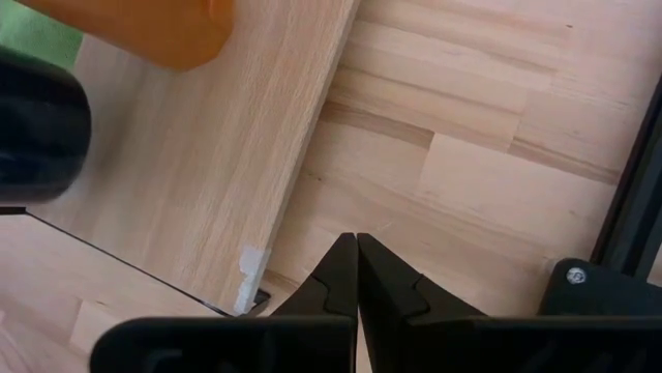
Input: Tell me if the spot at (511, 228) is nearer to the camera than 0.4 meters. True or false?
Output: true
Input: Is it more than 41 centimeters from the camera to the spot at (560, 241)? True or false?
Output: false
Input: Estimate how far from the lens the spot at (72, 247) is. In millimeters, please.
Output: around 297 millimeters
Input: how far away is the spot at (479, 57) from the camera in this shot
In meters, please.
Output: around 0.231 meters
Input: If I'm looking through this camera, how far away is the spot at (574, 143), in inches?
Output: around 8.5 inches
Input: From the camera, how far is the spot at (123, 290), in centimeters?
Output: around 28.3 centimeters
